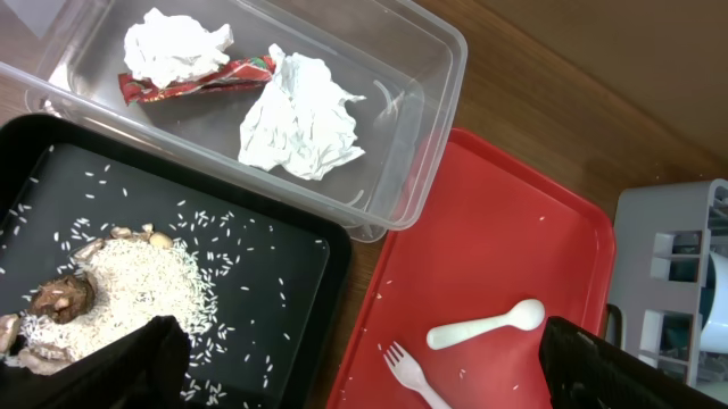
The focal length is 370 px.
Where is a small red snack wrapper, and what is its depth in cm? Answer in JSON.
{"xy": [200, 77], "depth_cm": 30.7}
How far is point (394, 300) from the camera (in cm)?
37.1
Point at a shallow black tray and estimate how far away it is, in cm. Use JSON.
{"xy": [298, 289], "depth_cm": 34.1}
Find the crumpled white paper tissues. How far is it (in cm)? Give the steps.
Location: (298, 119)
Endpoints: (291, 174), (325, 65)
Size in the image = sqrt((325 - 291)**2 + (174 - 65)**2) = 114 px
Real size ~ 11.4 cm
Depth = focal length * real size / size in the image = 370 * 11.4 / 114 = 37.0 cm
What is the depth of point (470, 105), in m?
0.441
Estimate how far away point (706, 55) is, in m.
0.440
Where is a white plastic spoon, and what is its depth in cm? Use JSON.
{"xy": [484, 327], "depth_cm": 39.2}
